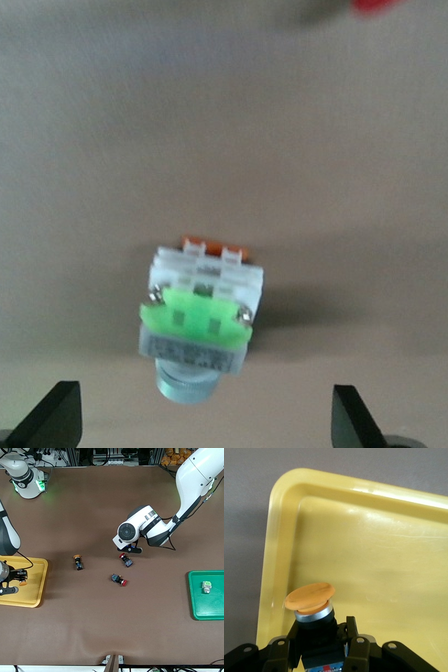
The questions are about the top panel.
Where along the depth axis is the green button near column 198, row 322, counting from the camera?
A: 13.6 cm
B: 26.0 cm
A

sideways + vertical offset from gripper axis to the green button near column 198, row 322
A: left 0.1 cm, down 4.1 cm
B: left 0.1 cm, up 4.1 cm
B

